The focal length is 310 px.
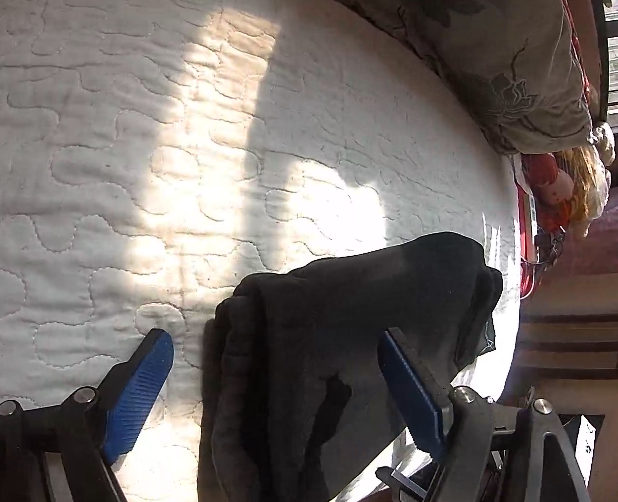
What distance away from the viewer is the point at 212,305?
0.391ft

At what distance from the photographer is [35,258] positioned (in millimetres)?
71

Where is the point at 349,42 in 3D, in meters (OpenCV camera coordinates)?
(0.038, -0.173, 0.210)

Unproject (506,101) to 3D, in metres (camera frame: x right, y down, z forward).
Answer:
(0.328, -0.237, 0.376)

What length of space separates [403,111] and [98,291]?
0.269m

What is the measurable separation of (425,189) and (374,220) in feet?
0.301

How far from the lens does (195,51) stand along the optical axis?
0.392ft

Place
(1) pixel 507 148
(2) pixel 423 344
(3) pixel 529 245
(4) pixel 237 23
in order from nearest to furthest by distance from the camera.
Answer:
(4) pixel 237 23 → (2) pixel 423 344 → (1) pixel 507 148 → (3) pixel 529 245

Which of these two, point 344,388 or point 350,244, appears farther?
point 350,244

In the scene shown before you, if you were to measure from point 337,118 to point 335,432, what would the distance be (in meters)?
0.181

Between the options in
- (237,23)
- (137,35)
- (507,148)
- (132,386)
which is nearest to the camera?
(132,386)

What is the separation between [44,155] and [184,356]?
0.313ft

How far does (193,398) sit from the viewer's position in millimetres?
108

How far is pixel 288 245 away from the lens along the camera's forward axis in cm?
14.9

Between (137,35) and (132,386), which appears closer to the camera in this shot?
(132,386)

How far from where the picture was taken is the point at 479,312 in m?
0.291

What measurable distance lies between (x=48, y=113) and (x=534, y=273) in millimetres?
1158

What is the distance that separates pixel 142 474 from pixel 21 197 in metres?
0.118

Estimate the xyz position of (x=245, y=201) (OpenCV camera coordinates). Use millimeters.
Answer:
(-28, -23, 134)

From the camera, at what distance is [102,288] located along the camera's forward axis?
8.7 centimetres

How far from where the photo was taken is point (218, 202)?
124 mm

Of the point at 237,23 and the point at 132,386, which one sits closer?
the point at 132,386

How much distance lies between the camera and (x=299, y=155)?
15.7cm
